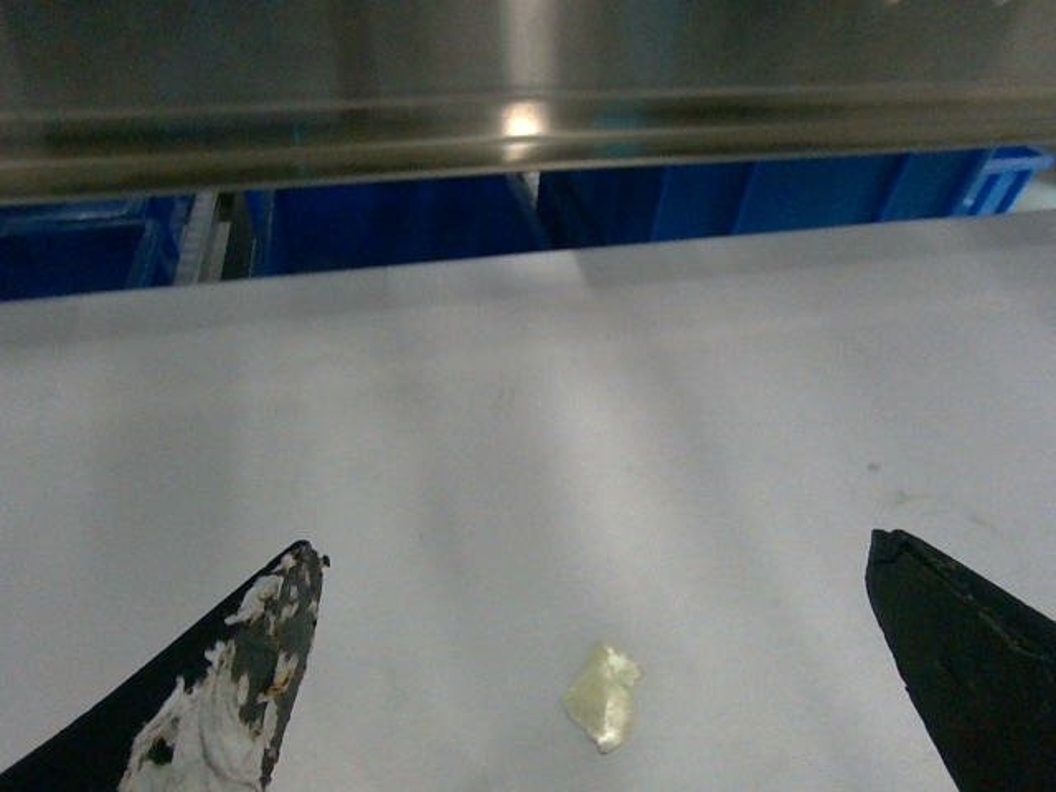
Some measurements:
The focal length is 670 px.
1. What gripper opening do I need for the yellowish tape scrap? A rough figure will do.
1 inch
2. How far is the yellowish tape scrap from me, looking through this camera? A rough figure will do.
10 inches
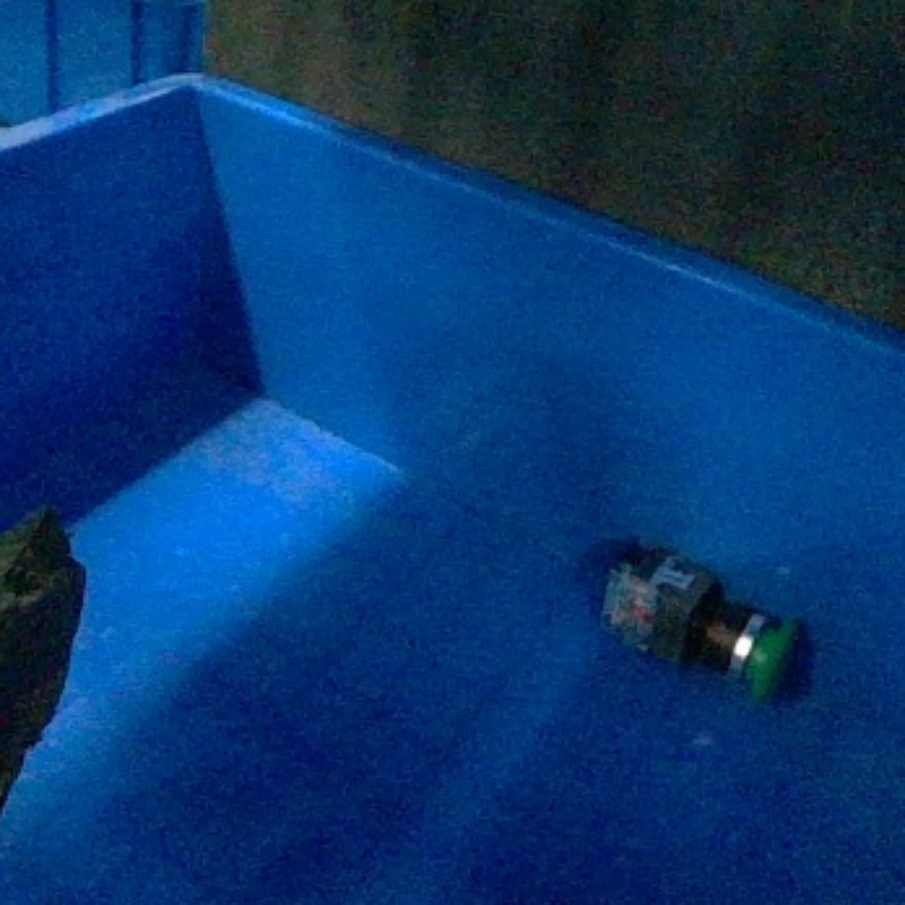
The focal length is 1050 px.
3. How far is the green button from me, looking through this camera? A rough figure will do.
17 inches
